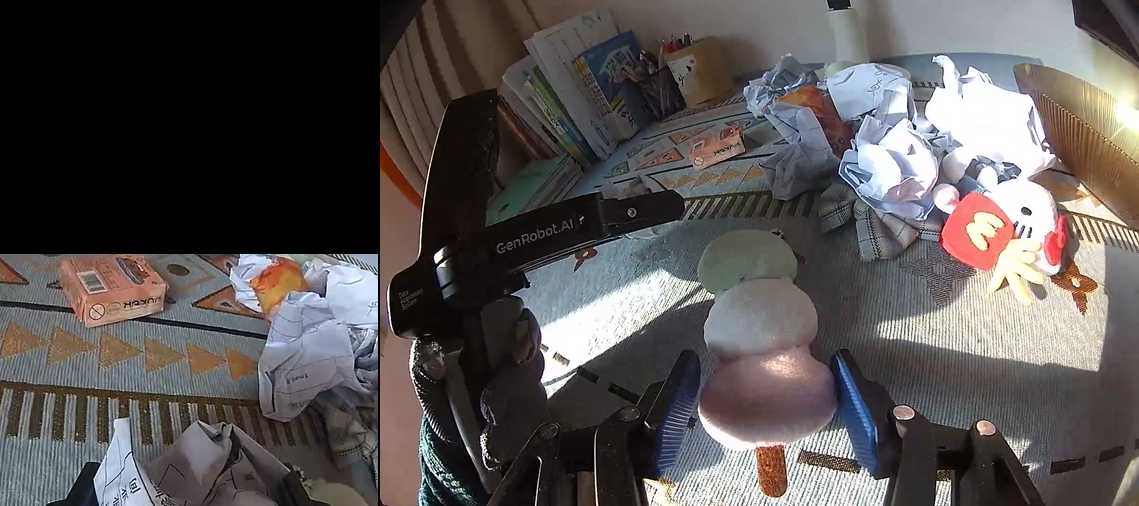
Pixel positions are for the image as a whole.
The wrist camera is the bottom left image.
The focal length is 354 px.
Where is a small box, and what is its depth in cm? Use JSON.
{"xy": [112, 289], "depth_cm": 19.3}
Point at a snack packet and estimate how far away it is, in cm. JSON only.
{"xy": [278, 283], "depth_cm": 19.6}
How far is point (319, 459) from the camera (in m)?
0.192
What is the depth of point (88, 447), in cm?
15.1
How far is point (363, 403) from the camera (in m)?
0.224
